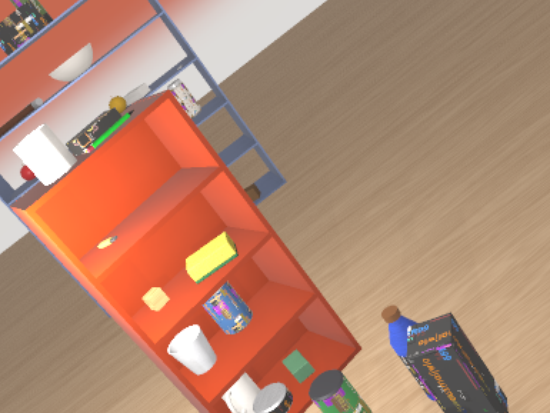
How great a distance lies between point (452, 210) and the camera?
5.464ft

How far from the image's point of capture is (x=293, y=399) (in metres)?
1.393

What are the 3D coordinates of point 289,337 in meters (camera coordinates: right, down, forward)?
(0.033, 0.308, 1.558)

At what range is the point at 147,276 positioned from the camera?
1.386 metres

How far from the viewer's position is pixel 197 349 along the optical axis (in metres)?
1.331

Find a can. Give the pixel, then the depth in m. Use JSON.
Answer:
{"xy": [229, 309], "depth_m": 1.386}

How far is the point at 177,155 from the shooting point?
1.374m

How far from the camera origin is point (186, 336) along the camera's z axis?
1394 mm

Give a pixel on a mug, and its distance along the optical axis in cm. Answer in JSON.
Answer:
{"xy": [45, 155], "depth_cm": 113.6}

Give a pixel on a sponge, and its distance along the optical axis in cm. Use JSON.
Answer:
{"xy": [212, 257], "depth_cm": 129.0}

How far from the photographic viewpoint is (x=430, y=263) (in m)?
1.532

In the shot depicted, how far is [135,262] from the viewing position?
1371 mm
